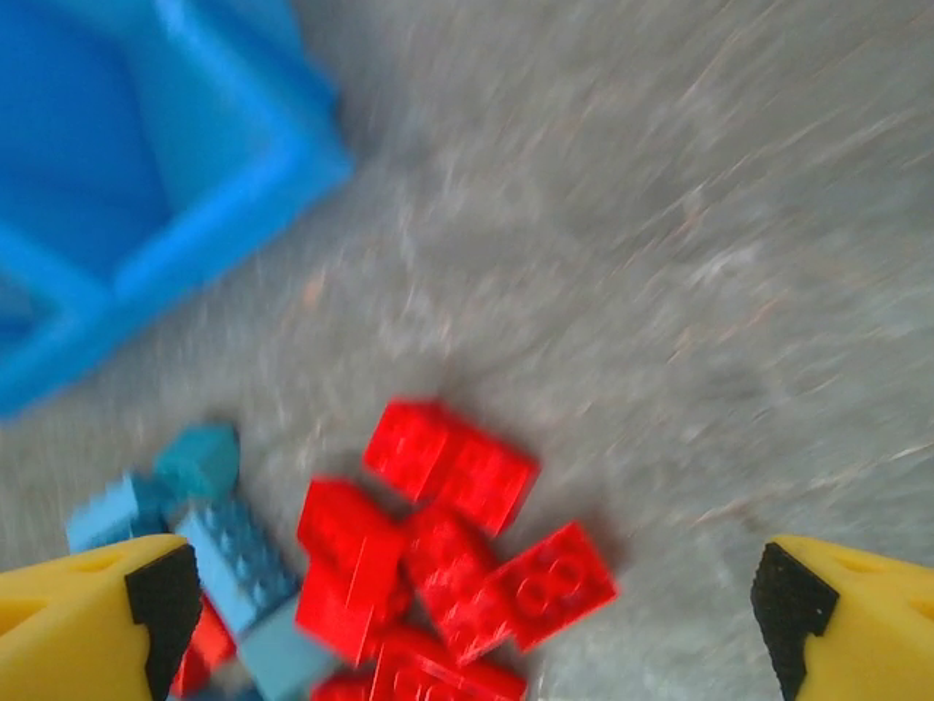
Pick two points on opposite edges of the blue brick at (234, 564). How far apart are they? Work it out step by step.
Real size ≈ 6.6 cm
Opposite edges: (194, 507), (267, 611)
Size in pixels = √((267 − 194)² + (611 − 507)²) = 127 px
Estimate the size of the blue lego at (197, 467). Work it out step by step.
Real size ≈ 4.0 cm
Opposite edges: (197, 425), (197, 498)
Size in pixels = 498 − 425 = 73 px
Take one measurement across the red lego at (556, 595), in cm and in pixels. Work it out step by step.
Real size ≈ 3.2 cm
Opposite edges: (529, 549), (572, 622)
Size in pixels = √((572 − 529)² + (622 − 549)²) = 85 px
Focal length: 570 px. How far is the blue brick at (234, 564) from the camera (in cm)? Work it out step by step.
Depth = focal length × real size ÷ size in pixels = 570 × 6.6 ÷ 127 = 29.6 cm
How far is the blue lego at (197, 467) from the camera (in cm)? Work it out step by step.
Depth = focal length × real size ÷ size in pixels = 570 × 4.0 ÷ 73 = 31.2 cm
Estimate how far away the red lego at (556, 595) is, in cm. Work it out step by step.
Depth = focal length × real size ÷ size in pixels = 570 × 3.2 ÷ 85 = 21.5 cm
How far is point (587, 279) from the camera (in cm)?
25.1
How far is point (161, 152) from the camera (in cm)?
36.8
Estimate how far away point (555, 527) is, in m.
0.248
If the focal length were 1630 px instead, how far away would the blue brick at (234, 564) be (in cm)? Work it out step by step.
Depth = focal length × real size ÷ size in pixels = 1630 × 6.6 ÷ 127 = 84.7 cm
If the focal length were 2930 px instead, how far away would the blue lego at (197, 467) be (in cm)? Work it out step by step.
Depth = focal length × real size ÷ size in pixels = 2930 × 4.0 ÷ 73 = 160.5 cm
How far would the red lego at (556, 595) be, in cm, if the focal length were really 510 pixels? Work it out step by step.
Depth = focal length × real size ÷ size in pixels = 510 × 3.2 ÷ 85 = 19.2 cm
